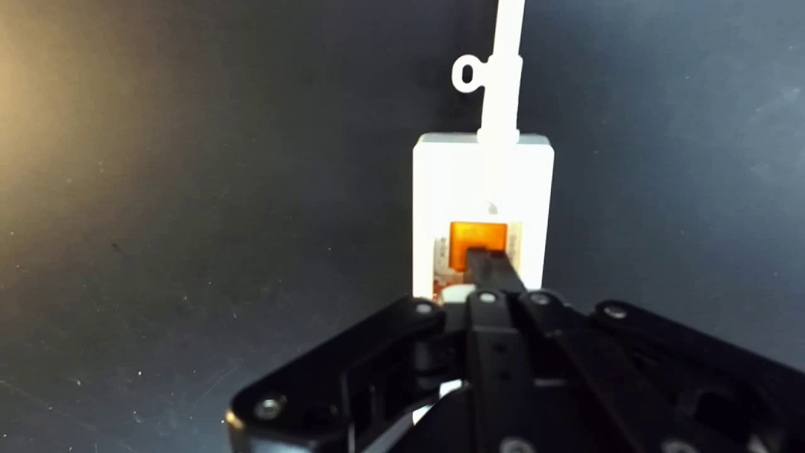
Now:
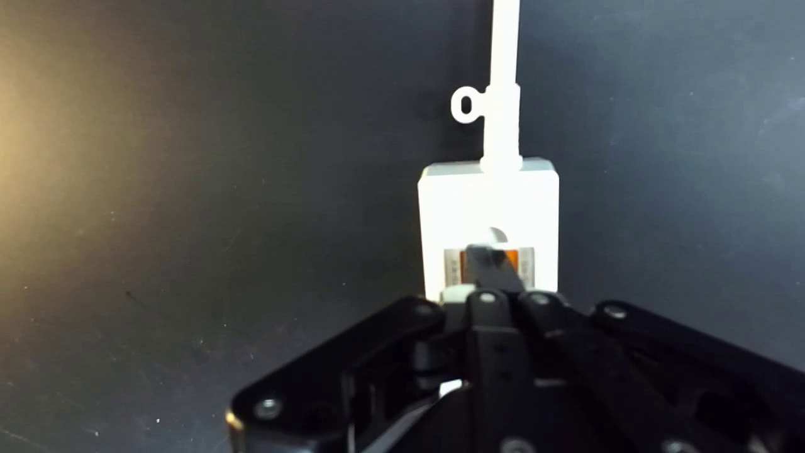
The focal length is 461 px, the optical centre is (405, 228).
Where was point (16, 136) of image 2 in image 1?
[5, 78]
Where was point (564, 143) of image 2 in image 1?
[558, 120]
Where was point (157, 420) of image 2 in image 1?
[139, 373]
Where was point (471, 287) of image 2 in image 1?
on the gripper
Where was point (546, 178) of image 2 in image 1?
[542, 154]
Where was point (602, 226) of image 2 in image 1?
[590, 206]
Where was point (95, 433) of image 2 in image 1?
[78, 382]
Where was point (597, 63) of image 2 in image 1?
[597, 40]
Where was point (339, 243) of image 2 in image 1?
[328, 207]
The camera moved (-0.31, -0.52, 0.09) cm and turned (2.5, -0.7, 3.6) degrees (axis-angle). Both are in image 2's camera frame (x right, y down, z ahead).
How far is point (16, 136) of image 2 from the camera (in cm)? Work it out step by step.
Same point in image 1: (5, 78)
Lens distortion: small
Without the rotation = (5, 78) rotated by (-2.5, 0.7, -3.6) degrees = (12, 126)
Parallax in y = 126 - 136 = -10 px
Pixels from centre = 126 - 228 = -102 px
Depth = (focal length * move down - pixels from centre * move ahead) / parallax = (461 * (-0.52) - (-102) * 0.09) / (-10) = (-239.72 - (-9.18)) / (-10) = -230.54 / (-10) = 23.1 cm
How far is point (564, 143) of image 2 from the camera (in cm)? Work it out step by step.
Same point in image 1: (558, 120)
Lens distortion: small
Without the rotation = (558, 120) rotated by (-2.5, 0.7, -3.6) degrees = (556, 131)
Parallax in y = 131 - 143 = -12 px
Pixels from centre = 131 - 228 = -97 px
Depth = (focal length * move down - pixels from centre * move ahead) / parallax = (461 * (-0.52) - (-97) * 0.09) / (-12) = (-239.72 - (-8.73)) / (-12) = -230.99 / (-12) = 19.2 cm
